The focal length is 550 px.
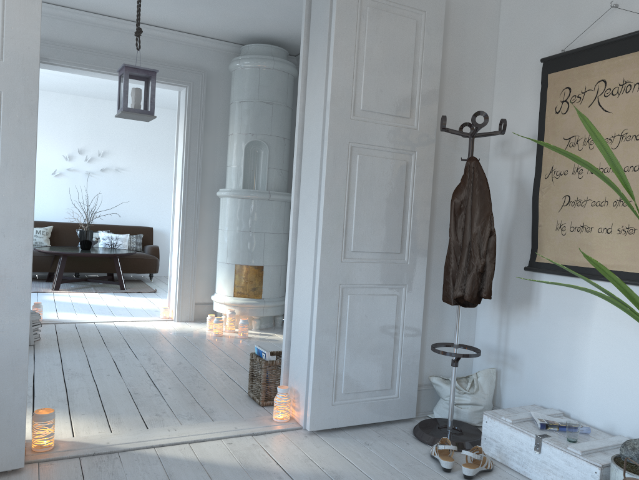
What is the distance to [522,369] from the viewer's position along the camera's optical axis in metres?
3.04

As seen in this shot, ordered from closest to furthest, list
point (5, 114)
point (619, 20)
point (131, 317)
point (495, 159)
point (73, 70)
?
1. point (5, 114)
2. point (619, 20)
3. point (495, 159)
4. point (73, 70)
5. point (131, 317)

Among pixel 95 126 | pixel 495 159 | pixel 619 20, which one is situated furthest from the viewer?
pixel 95 126

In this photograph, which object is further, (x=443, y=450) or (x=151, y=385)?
(x=151, y=385)

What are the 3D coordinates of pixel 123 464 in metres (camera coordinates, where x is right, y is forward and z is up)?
(-0.83, 2.35, -0.91)

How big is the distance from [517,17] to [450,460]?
2427mm

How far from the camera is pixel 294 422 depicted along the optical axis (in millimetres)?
2924

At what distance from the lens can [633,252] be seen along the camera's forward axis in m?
2.47

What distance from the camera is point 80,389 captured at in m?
3.29

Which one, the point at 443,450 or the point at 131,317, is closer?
the point at 443,450

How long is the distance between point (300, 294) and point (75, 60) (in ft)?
11.3

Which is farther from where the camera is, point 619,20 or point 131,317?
point 131,317

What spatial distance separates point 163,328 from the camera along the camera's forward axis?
5.17 meters

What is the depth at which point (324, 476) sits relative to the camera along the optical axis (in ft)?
7.74

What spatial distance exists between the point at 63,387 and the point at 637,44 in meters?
3.52

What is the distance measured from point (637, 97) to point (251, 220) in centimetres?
347

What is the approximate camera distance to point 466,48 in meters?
3.18

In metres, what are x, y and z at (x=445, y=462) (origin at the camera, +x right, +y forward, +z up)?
(0.56, 2.46, -0.94)

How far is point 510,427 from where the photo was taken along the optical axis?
2564mm

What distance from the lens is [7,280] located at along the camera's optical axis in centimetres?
213

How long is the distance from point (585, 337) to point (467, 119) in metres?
1.36

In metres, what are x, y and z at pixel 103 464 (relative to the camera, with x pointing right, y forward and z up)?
(-0.91, 2.34, -0.90)

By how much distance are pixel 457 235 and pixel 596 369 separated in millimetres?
908
